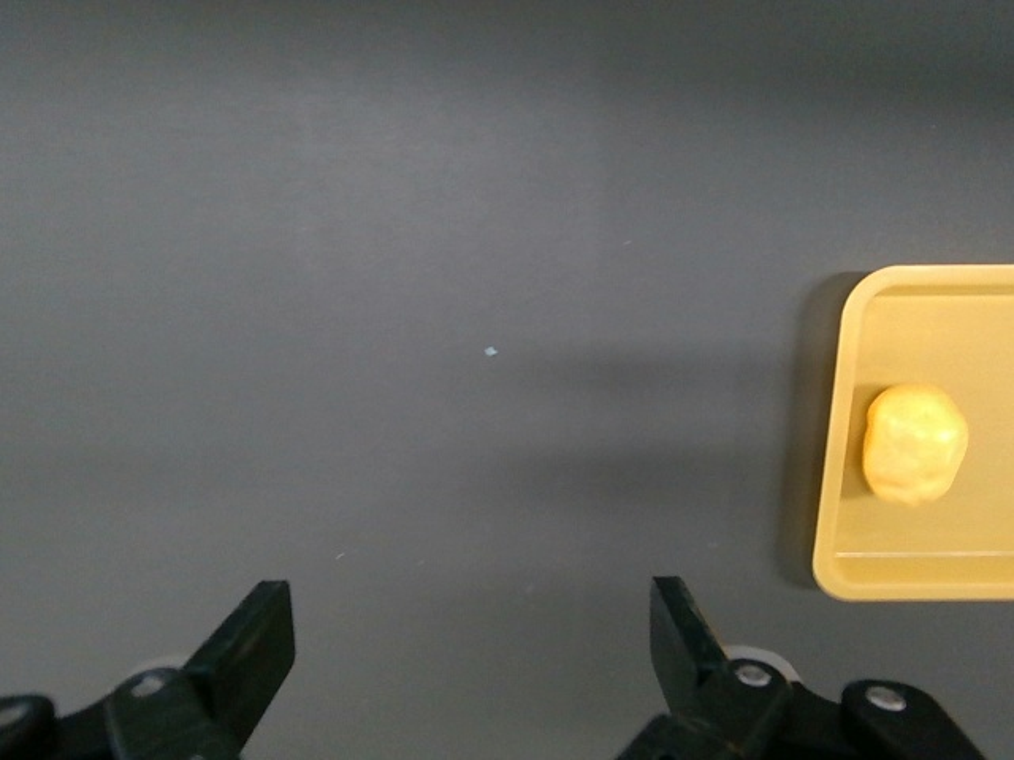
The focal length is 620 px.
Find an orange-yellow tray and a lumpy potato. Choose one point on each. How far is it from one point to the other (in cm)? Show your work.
Orange-yellow tray: at (935, 326), depth ~ 46.0 cm
Lumpy potato: at (916, 442), depth ~ 43.3 cm
Difference across the image ~ 9.1 cm
Depth difference = 46.0 - 43.3 = 2.7 cm
Straight-line distance = sqrt(difference across the image**2 + depth difference**2) = sqrt(9.1**2 + 2.7**2) = 9.5 cm
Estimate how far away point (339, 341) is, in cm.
46.8
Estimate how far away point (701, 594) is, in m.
0.52
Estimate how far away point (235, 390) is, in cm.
47.8
